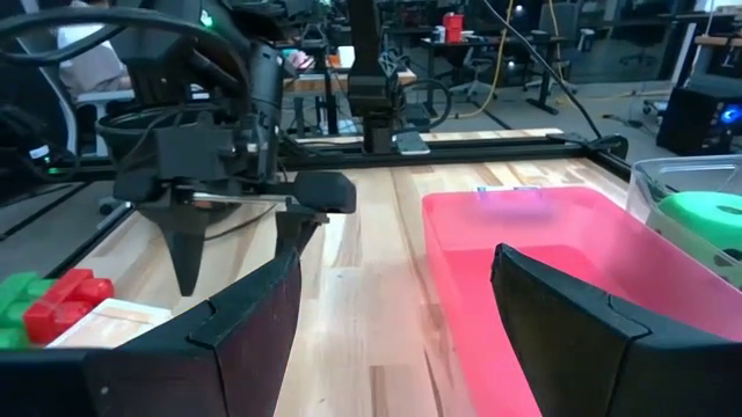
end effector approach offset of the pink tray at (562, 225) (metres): 0.278
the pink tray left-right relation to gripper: right
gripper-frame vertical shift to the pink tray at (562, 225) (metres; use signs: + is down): 0.109
